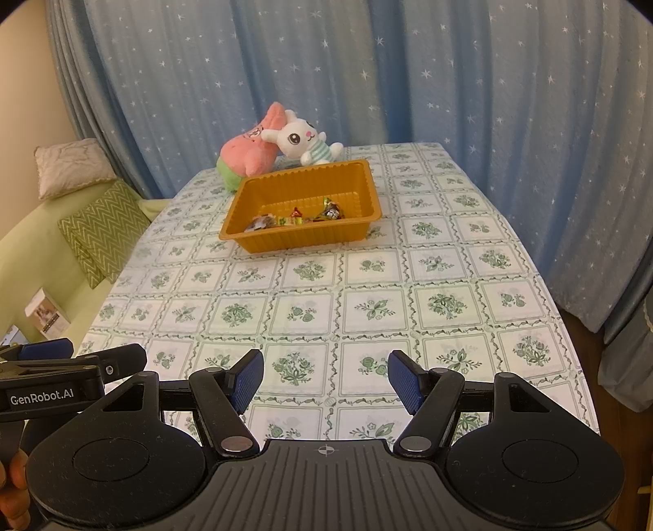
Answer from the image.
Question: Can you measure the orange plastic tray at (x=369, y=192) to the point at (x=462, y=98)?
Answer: 56 centimeters

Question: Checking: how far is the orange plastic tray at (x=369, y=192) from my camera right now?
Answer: 51 centimeters

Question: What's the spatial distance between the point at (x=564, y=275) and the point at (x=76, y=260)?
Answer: 224 centimeters

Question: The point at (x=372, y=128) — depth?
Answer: 82 centimeters

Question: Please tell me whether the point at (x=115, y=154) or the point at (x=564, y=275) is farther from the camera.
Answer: The point at (x=115, y=154)

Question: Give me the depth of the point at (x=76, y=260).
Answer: 110 centimeters

